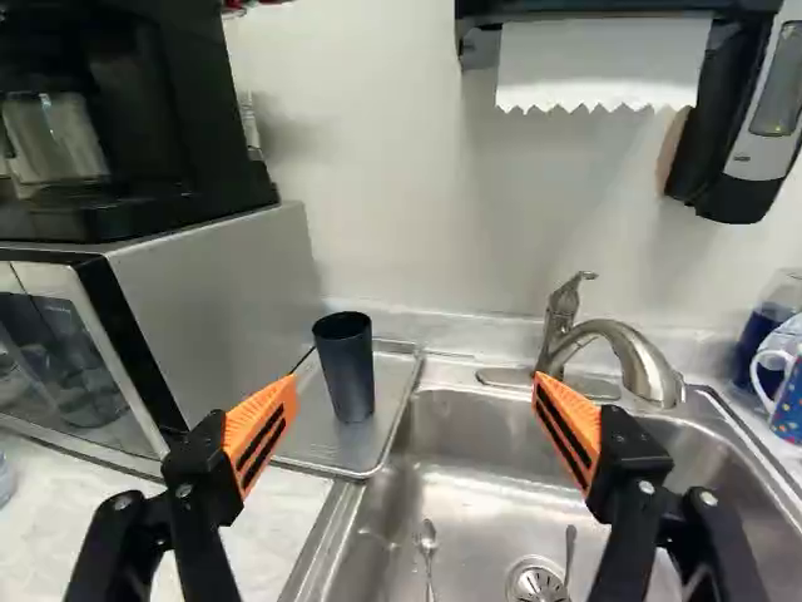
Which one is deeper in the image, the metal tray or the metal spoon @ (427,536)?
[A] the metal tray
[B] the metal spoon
B
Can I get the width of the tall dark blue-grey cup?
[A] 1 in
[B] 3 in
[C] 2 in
B
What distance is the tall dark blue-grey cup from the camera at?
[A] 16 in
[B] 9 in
A
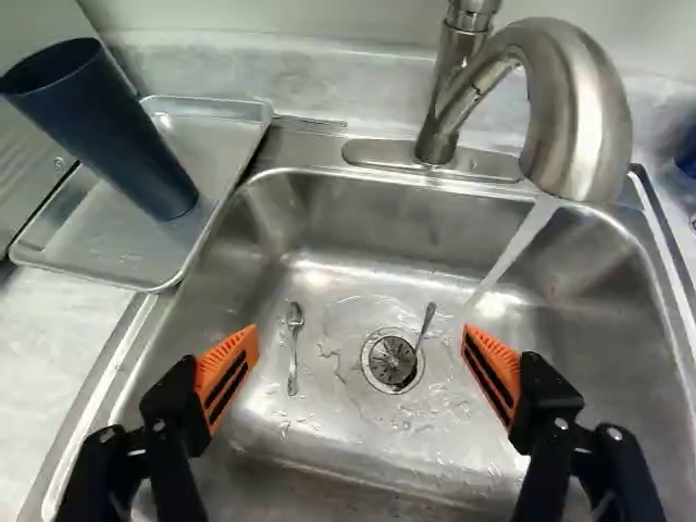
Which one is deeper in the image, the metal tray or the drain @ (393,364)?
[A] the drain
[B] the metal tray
A
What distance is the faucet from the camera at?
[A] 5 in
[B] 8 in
A
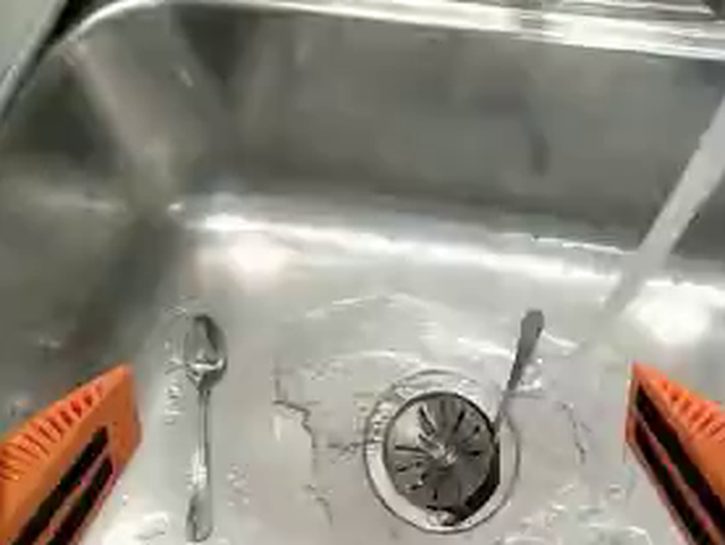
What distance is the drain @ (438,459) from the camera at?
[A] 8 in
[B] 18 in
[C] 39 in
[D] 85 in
B
